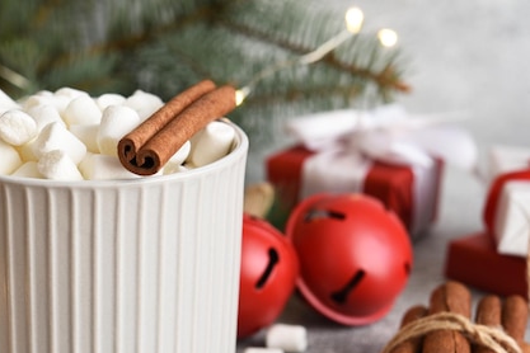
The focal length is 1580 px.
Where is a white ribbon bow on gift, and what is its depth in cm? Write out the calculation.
Position in the image: (381, 145)
Opposite edges: (287, 130), (475, 153)
Size in pixels = √((475 - 287)² + (153 - 130)²) = 189 px
Physical size ≈ 7.9 cm
Distance from the camera = focal length · physical size / size in pixels = 1580 · 7.9 / 189 = 66.0 cm
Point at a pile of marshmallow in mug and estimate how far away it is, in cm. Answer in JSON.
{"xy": [66, 135], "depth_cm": 44.2}
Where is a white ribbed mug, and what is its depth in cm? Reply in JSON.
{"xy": [75, 301], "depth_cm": 44.3}
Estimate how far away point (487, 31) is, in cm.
78.3
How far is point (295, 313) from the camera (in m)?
0.593
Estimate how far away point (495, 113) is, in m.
0.805
